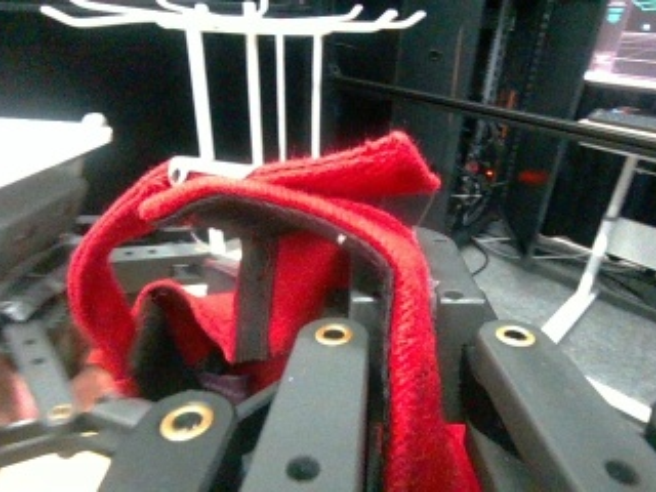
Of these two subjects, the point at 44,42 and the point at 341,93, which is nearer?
the point at 44,42

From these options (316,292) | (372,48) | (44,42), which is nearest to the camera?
(316,292)

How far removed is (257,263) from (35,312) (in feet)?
0.376

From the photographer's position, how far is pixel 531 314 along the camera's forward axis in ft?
5.512

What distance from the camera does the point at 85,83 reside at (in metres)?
1.136

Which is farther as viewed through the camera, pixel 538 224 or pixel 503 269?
pixel 503 269

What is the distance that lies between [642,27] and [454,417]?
1698 millimetres

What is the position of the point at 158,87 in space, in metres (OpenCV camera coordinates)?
(-0.464, -0.439, 1.253)

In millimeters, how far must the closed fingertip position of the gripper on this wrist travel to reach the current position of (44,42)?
1235

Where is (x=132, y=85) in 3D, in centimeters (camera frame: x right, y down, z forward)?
(-51.7, -42.7, 120.7)

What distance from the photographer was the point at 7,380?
0.550 feet

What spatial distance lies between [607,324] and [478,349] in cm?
189.8

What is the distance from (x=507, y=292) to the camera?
180.8cm

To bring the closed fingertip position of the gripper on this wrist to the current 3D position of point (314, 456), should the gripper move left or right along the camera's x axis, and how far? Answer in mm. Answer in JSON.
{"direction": "left", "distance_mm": 17}

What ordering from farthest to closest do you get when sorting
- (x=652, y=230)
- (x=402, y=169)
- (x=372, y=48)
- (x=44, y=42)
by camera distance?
(x=372, y=48) → (x=652, y=230) → (x=44, y=42) → (x=402, y=169)

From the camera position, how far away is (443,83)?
1632mm

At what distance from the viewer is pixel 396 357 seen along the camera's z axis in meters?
0.074

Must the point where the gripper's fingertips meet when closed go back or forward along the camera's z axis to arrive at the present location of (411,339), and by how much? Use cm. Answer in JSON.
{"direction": "back", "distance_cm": 3.8}

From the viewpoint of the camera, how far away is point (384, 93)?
57.58 inches

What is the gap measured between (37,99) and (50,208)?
1115mm

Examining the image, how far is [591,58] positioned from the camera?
54.49 inches

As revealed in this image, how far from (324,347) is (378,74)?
6.093 feet

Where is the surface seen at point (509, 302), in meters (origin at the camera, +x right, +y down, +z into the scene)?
(0.731, 0.227, 1.750)

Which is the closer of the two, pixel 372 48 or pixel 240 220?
pixel 240 220

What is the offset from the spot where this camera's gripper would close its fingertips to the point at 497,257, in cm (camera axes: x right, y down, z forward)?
(78.9, 4.7, 195.8)

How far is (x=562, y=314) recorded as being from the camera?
1621 mm

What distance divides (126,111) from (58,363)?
4.000ft
